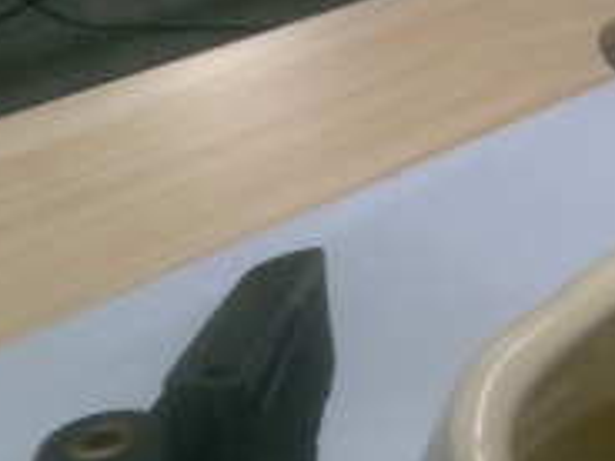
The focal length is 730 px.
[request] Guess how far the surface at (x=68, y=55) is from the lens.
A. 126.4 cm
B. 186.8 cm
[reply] A
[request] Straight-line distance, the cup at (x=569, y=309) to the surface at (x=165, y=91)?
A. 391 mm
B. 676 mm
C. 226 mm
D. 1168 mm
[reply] C
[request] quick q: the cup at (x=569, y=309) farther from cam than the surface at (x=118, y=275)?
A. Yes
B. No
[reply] B
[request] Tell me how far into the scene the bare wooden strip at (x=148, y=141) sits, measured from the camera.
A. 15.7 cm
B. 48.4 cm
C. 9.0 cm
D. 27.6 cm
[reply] D
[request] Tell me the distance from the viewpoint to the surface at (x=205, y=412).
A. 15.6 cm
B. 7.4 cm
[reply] B
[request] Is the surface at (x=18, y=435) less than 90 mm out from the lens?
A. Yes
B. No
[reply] B
